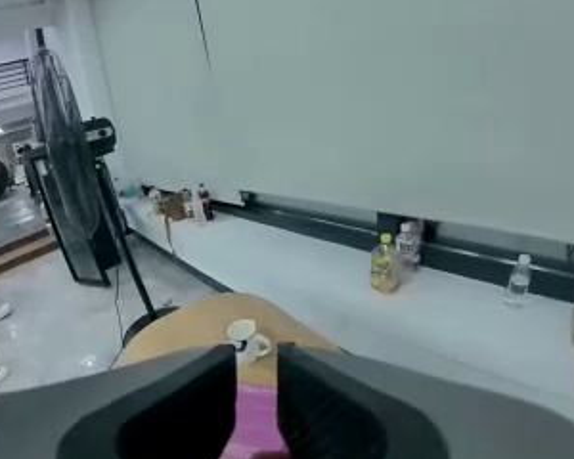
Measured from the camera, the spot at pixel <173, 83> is 60.2 inches away.
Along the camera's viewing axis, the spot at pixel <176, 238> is 73.3 inches out.
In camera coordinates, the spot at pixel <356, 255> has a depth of 47.5 inches.
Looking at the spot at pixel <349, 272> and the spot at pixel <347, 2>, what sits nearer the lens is the spot at pixel <347, 2>.
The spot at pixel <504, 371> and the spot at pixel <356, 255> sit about 26.7 inches from each other.
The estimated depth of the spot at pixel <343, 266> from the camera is 45.5 inches.
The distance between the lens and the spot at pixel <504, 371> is 26.7 inches.
